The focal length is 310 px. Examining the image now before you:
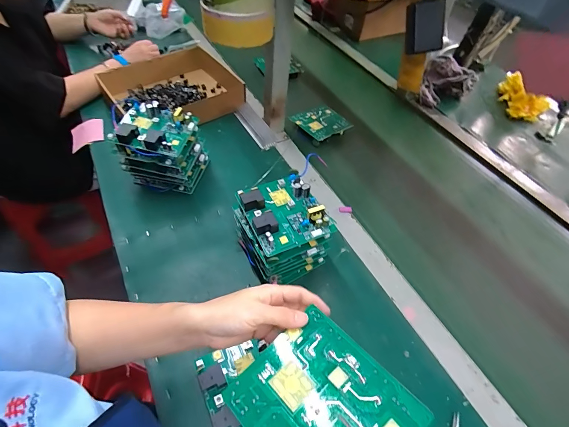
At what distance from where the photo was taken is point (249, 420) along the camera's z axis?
25.2 cm

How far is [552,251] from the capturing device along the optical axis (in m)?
0.613

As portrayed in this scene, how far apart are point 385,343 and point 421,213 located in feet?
1.071

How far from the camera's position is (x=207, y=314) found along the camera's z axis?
11.20 inches

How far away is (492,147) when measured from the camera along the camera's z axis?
2.693 ft

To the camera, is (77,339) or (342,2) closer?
(77,339)

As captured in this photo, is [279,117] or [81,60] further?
[81,60]

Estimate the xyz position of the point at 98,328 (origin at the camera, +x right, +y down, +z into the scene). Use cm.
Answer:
(-18.2, 11.2, 30.3)

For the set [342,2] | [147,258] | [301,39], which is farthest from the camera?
[301,39]

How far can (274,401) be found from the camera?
26.0 centimetres

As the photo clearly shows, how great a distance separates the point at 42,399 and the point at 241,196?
31.9cm

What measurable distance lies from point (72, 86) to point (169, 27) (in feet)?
1.286

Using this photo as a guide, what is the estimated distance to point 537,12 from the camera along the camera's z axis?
0.269 metres

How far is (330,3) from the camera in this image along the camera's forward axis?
1157mm

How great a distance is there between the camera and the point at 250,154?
2.368ft

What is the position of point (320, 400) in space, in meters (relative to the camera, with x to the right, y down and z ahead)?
(0.030, 0.155, 0.259)

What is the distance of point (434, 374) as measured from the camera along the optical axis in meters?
0.466

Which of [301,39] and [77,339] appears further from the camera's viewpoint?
[301,39]

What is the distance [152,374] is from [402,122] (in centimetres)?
84.3

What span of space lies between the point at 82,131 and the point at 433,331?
2.785ft

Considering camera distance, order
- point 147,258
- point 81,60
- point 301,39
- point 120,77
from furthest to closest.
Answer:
point 301,39 → point 81,60 → point 120,77 → point 147,258

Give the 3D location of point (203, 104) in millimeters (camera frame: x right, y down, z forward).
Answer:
(-194, -262, 745)

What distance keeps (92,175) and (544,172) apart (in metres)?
1.217
